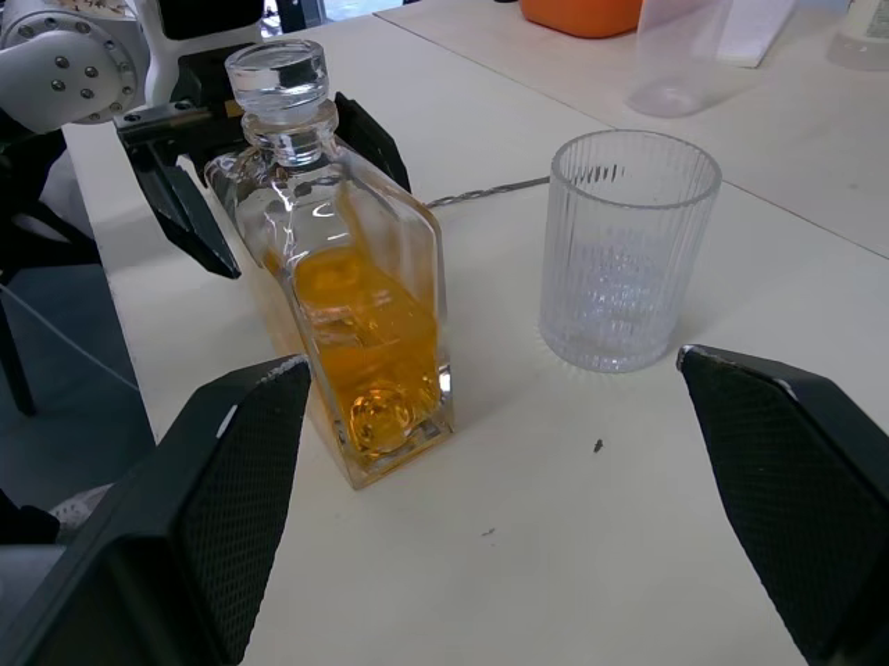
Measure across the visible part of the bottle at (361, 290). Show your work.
Real size ≈ 15.8 cm
Endpoints: (254, 46), (429, 445)
Size in pixels = √((429 - 254)² + (445 - 46)²) = 436 px
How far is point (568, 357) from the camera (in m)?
0.266
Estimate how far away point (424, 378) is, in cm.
20.6
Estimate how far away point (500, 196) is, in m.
0.377
